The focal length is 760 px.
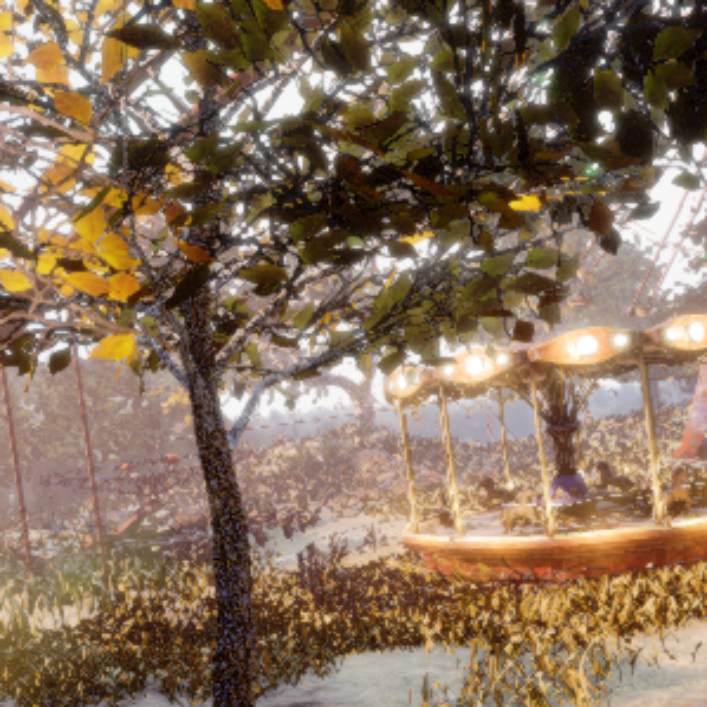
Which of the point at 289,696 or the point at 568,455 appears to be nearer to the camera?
the point at 289,696

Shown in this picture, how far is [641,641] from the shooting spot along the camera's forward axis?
762 cm

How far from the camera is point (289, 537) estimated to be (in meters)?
31.5

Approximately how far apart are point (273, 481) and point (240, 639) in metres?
57.8

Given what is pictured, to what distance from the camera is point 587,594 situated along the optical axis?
8.85 m

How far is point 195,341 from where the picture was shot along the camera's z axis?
12.7ft

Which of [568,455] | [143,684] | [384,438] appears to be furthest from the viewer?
[384,438]

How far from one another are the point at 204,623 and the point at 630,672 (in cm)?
840

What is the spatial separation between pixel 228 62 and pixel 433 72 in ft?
3.37

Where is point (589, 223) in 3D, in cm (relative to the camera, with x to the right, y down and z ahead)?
(116, -61, 424)

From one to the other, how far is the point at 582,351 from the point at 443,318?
33.7 ft

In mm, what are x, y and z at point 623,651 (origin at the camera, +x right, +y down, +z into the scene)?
(2563, 2930, 7355)

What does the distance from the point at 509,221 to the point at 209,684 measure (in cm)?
579

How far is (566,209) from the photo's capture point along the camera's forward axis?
4.96 meters

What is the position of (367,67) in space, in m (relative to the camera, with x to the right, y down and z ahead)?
(0.01, -0.65, 1.94)

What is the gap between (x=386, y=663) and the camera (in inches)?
304

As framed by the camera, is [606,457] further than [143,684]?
Yes

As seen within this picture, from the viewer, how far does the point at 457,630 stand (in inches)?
351

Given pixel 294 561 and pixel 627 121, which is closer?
pixel 627 121

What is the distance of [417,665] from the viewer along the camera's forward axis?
7.50 metres

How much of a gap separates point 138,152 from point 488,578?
14604 mm

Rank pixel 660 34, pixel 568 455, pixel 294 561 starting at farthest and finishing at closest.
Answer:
pixel 294 561
pixel 568 455
pixel 660 34

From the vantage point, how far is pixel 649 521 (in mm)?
16316
